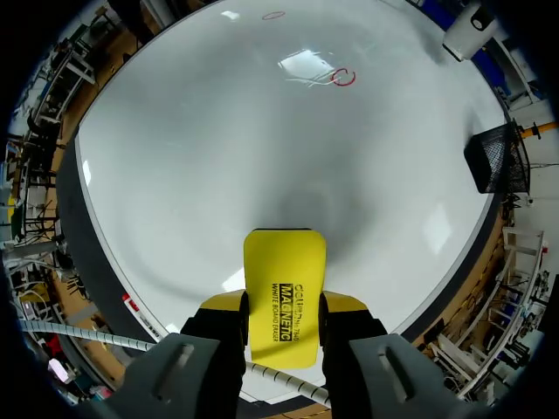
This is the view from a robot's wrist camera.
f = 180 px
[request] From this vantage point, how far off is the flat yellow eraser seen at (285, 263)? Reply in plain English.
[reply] It's roughly 10.6 centimetres from the lens.
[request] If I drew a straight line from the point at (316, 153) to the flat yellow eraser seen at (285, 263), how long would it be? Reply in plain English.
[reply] That's roughly 9.7 centimetres.
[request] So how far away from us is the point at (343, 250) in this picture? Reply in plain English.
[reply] The depth is 15.3 centimetres.
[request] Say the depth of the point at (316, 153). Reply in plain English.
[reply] The depth is 15.1 centimetres.
